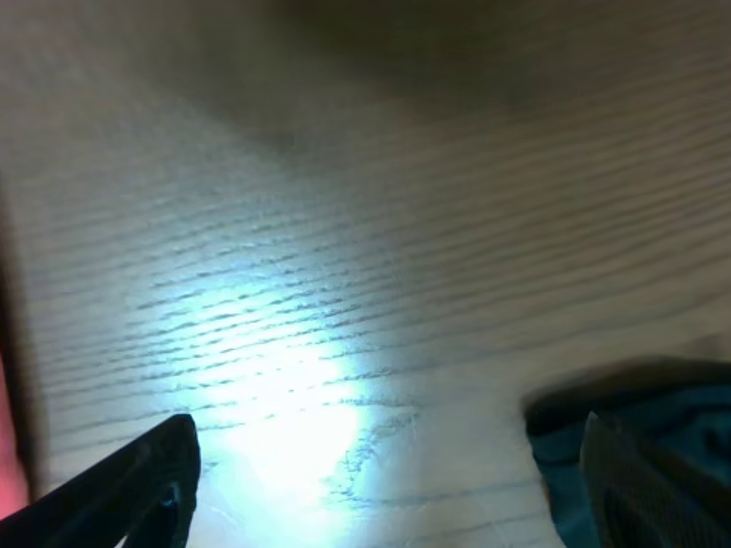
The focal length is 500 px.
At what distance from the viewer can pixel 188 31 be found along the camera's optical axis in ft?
0.499

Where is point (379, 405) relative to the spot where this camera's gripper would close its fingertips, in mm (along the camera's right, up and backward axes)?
(2, -19, -106)

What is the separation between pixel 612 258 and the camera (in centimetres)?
18.9

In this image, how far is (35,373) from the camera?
0.600 feet

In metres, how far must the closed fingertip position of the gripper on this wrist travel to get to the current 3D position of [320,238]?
0.096

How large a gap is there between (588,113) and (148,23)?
14.7 cm

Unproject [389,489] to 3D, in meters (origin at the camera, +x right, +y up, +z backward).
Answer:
(0.010, -0.094, -0.214)

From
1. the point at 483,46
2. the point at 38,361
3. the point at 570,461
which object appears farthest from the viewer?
the point at 570,461

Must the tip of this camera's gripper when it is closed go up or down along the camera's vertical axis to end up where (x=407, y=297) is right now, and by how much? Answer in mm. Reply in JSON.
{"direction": "up", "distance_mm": 26}

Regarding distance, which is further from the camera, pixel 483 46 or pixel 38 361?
pixel 38 361

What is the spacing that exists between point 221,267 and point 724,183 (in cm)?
19.2

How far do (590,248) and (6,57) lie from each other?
0.671 feet

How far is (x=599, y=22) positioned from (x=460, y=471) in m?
0.183

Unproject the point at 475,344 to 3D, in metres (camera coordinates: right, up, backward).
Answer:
(0.044, -0.028, -0.196)

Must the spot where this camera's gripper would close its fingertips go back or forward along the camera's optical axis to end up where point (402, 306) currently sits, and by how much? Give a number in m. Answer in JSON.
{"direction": "forward", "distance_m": 0.093}

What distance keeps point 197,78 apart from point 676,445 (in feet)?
0.736

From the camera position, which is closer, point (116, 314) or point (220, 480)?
point (116, 314)

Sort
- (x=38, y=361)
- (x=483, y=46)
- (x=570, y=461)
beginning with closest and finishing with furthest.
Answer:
(x=483, y=46)
(x=38, y=361)
(x=570, y=461)

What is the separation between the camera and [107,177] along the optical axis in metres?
0.164

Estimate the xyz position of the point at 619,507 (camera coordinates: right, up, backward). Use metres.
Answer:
(0.043, -0.039, -0.081)

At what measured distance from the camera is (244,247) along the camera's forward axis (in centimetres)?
17.5

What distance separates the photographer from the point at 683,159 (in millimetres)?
179

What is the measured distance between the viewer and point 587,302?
0.194 meters

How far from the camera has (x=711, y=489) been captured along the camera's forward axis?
0.203ft

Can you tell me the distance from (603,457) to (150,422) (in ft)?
0.549

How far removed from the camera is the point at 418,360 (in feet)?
0.641
